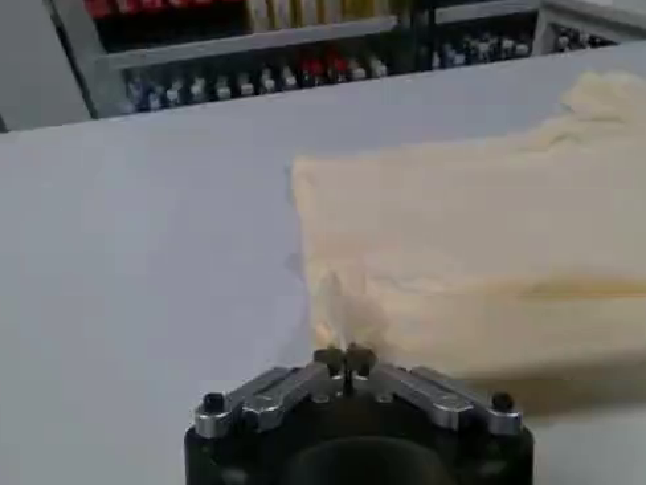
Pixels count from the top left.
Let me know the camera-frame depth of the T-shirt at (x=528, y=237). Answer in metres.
0.322
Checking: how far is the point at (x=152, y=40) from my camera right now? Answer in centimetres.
124.5
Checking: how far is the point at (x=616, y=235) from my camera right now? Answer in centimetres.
31.1
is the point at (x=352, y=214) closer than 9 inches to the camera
nope
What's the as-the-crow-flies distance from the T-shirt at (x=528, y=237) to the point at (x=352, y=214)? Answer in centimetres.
13.6
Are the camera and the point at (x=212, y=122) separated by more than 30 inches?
nope
